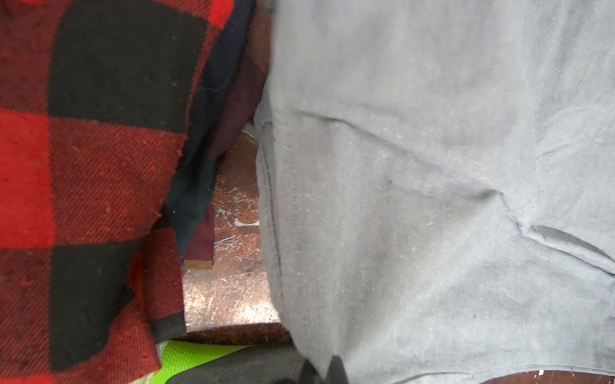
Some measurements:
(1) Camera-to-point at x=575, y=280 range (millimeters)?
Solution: Relative to the camera, the point at x=575, y=280 sits at a depth of 204mm.
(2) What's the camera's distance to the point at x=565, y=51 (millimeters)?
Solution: The z-distance from the camera to the point at x=565, y=51 is 181mm.
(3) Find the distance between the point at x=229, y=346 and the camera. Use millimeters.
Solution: Looking through the camera, the point at x=229, y=346 is about 190mm away.
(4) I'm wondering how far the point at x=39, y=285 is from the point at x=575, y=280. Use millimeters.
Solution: distance from the point at x=575, y=280 to the point at x=39, y=285 is roughly 308mm
